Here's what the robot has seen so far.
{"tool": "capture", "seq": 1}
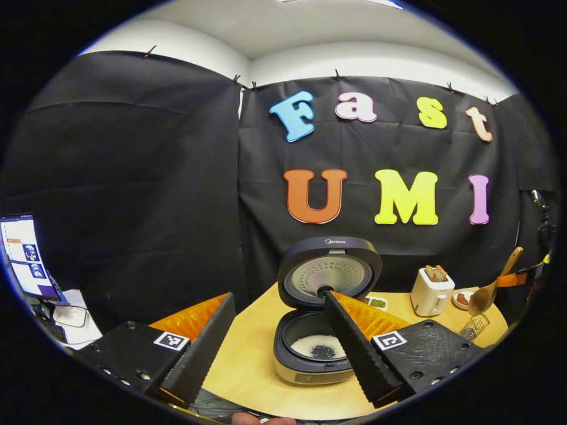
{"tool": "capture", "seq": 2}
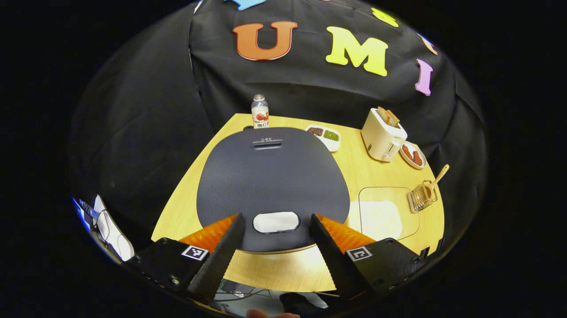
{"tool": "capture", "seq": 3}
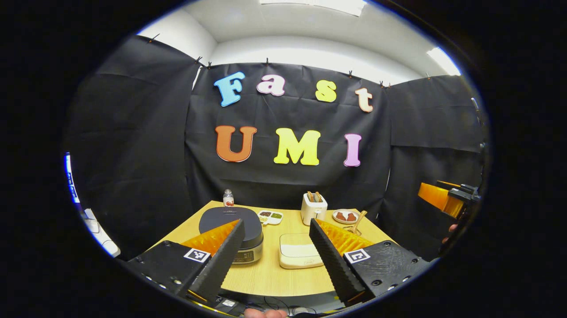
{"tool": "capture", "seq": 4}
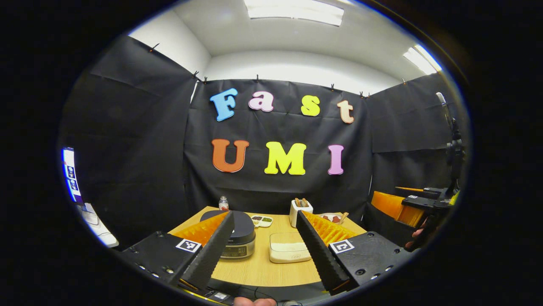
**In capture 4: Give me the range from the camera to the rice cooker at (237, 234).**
Somewhere near 34.5 cm.

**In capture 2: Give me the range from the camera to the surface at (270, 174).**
I'd say 19.2 cm.

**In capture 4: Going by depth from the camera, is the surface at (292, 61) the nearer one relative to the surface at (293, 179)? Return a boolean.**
False

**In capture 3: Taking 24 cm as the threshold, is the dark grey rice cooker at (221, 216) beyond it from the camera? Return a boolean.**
True

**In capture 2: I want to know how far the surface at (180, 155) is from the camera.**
The depth is 69.6 cm.

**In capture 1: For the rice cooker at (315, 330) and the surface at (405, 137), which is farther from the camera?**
The surface at (405, 137) is the more distant one.

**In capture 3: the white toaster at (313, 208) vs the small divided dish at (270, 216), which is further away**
The small divided dish is more distant.

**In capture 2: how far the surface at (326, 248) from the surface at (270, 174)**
Close to 13.0 cm.

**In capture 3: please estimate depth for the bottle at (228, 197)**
The depth is 73.6 cm.

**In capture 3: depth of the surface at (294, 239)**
46.0 cm or so.

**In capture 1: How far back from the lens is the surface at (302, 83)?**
88.7 cm, roughly.

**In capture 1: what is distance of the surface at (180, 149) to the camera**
Roughly 71.6 cm.

